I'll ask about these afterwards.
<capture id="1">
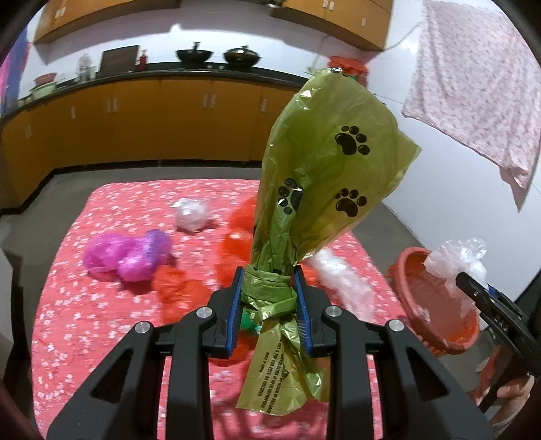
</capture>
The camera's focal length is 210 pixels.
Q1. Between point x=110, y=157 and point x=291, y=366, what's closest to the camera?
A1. Point x=291, y=366.

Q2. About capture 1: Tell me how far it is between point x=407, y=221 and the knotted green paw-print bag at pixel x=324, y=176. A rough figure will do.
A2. 177cm.

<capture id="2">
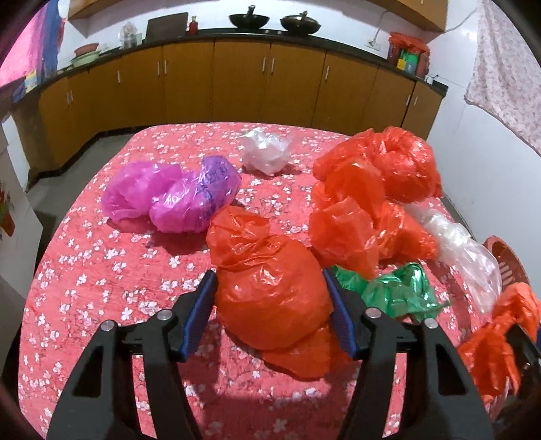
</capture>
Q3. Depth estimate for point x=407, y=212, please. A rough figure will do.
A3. 15cm.

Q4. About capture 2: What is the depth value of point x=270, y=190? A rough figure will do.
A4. 22cm.

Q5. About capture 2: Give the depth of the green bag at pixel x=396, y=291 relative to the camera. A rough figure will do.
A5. 10cm.

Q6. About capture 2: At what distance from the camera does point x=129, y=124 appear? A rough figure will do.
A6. 131cm.

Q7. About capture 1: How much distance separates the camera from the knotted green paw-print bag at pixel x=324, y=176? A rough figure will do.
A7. 9cm.

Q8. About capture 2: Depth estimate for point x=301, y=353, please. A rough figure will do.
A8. 9cm.

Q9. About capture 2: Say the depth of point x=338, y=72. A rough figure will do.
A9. 114cm.

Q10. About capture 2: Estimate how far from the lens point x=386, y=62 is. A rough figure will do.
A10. 134cm.

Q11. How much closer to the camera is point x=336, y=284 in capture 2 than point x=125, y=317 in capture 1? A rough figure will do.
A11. 8cm.

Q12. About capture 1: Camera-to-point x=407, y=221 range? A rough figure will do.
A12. 146cm.

